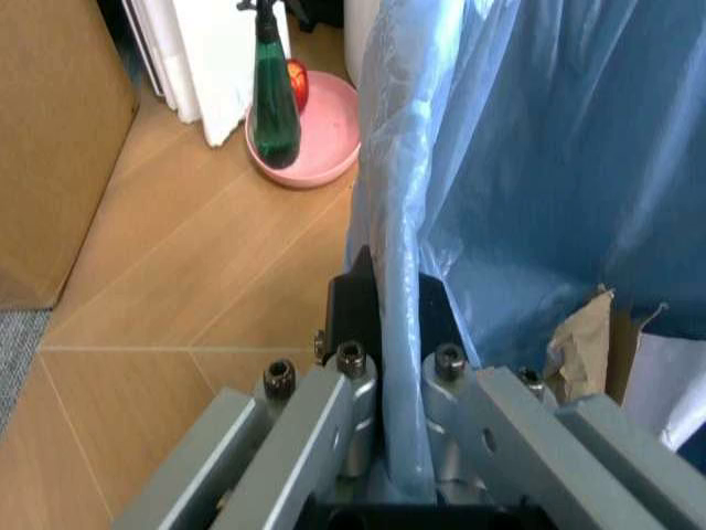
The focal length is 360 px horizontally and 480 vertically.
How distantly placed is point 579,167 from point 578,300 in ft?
0.233

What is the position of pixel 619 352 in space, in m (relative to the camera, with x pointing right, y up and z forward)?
(0.163, -0.038, 0.211)

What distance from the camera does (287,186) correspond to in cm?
58.4

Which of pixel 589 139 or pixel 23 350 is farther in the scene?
pixel 23 350

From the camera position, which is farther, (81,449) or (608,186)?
(81,449)

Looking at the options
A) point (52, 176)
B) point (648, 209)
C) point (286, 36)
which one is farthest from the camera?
point (286, 36)

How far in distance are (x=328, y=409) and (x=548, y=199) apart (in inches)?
8.06

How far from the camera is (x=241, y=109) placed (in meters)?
0.606

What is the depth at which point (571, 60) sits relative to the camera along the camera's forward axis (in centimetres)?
18.4

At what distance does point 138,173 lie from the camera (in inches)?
23.05

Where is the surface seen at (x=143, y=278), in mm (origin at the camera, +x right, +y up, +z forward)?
(-295, -12, 508)

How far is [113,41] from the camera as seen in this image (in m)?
0.570

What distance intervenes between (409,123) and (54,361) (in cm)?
54.5

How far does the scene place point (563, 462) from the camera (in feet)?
0.205

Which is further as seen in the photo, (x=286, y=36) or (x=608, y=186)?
(x=286, y=36)

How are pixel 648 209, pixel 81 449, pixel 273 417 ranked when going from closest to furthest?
pixel 273 417 → pixel 648 209 → pixel 81 449

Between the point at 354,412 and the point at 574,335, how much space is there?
193mm

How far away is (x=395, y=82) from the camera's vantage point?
11.1 centimetres

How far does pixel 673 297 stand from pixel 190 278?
0.517m

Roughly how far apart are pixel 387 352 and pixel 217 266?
47.2 cm

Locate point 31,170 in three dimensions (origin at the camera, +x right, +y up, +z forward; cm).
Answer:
(-39.2, 9.0, 43.5)

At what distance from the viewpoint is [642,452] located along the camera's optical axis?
0.220 feet

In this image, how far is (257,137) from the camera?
0.561 meters
